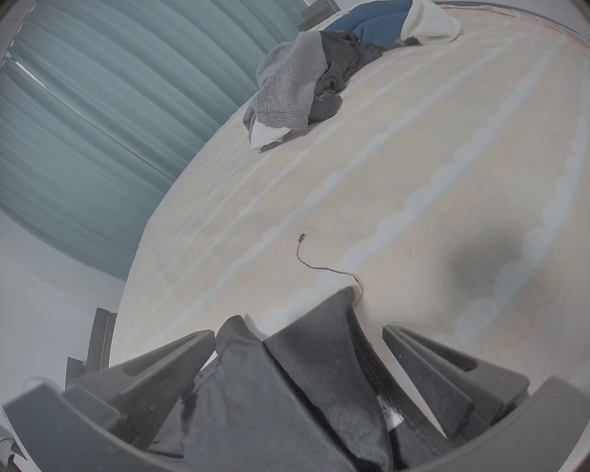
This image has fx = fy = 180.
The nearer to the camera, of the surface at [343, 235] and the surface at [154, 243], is the surface at [343, 235].
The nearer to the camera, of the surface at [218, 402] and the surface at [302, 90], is the surface at [218, 402].
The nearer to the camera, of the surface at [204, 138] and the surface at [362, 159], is the surface at [362, 159].
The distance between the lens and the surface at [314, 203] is seventeen centimetres.
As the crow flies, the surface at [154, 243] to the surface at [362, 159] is seventy-four centimetres.
